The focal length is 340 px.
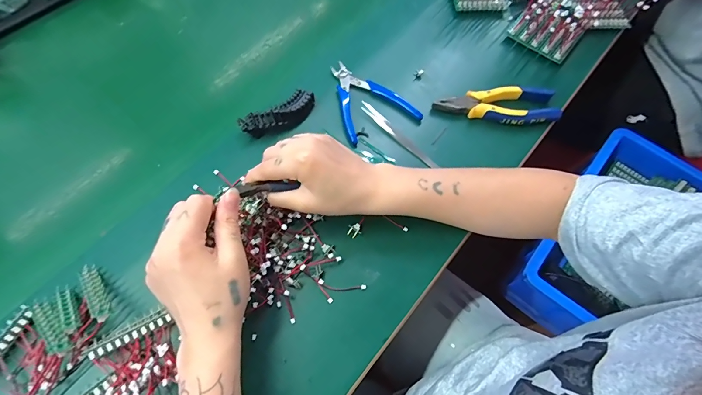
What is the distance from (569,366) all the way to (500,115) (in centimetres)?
29.4

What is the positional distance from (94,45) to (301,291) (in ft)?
2.166

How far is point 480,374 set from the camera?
1.309ft

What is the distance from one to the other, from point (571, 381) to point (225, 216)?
0.942 ft

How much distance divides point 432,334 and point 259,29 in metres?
0.881

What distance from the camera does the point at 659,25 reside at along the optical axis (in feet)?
2.238

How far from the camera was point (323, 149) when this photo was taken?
12.45 inches

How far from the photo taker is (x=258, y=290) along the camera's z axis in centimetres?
34.2

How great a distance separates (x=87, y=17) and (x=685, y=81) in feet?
3.657

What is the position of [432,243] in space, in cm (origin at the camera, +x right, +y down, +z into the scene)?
(8.9, 5.0, 37.5)

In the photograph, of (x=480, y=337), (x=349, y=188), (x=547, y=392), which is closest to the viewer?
(x=547, y=392)

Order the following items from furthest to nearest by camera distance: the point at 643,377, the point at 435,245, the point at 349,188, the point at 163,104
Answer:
the point at 163,104 → the point at 435,245 → the point at 349,188 → the point at 643,377

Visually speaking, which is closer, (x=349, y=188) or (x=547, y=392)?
(x=547, y=392)

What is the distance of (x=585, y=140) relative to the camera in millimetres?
762

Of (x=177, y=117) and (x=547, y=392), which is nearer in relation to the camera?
(x=547, y=392)

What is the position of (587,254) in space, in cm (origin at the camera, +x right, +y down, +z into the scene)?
(22.0, 5.3, 32.0)

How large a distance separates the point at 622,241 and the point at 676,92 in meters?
0.604

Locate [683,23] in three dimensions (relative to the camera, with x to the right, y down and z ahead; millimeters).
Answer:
(655, -341, 677)

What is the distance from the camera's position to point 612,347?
0.235 meters

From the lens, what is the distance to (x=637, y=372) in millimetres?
206

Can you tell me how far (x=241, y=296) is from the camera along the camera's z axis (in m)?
0.281

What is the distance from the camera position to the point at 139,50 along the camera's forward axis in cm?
73.7

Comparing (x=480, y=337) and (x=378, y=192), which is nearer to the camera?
(x=378, y=192)
